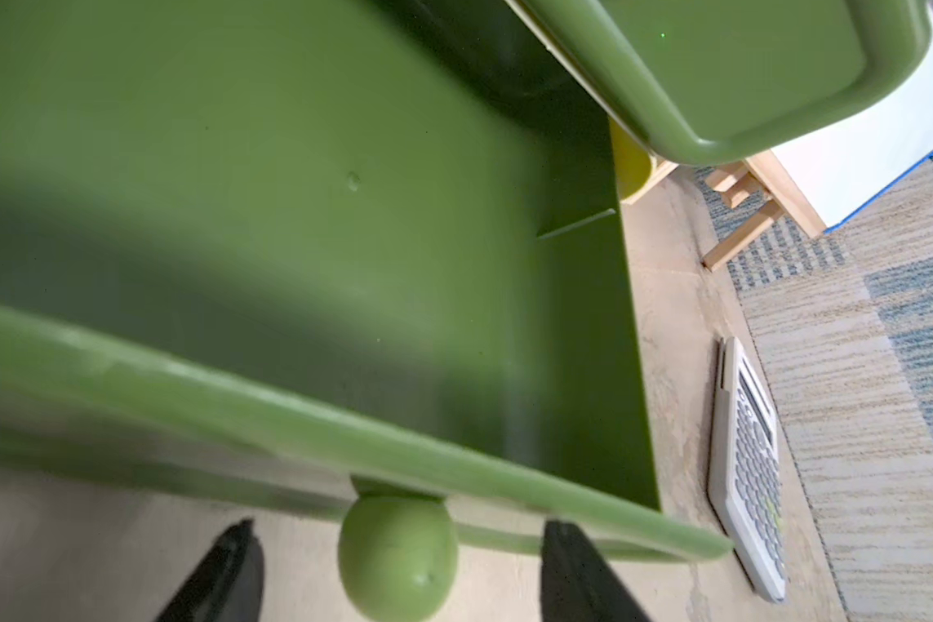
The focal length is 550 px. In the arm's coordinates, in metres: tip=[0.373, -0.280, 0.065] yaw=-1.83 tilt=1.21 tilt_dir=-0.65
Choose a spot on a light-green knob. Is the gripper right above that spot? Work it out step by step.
Light-green knob: pixel (396, 562)
Where the gripper would land: (409, 550)
Error right in the picture ≈ -0.002 m
Error up in the picture ≈ -0.001 m
Picture right, in the arm's axes = (cos(yaw), sin(yaw)) = (cos(-1.83), sin(-1.83)) = (-0.256, -0.967)
Picture up, in the arm's axes = (-sin(yaw), cos(yaw)) = (0.967, -0.256)
Move = error right · picture right + error up · picture up = -0.002 · (-0.256, -0.967) + (-0.001) · (0.967, -0.256) = (0.000, 0.002) m
New position = tip + move = (0.373, -0.280) + (0.000, 0.002) = (0.373, -0.278) m
Distance to move = √(0.000² + 0.002²) = 0.002 m
Lined up (within 0.02 m)? 0.002 < 0.02, so yes
